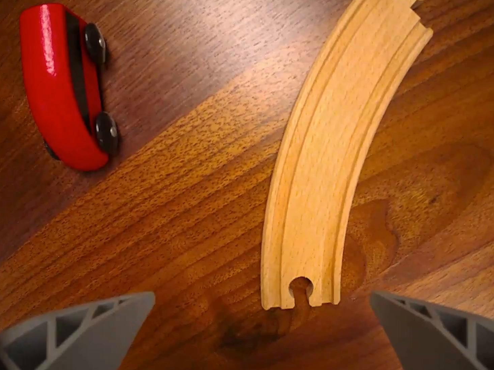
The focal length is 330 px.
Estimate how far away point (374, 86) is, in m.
0.15
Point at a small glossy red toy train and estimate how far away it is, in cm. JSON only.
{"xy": [65, 53], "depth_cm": 12.3}
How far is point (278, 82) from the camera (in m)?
0.16
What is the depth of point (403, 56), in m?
0.15
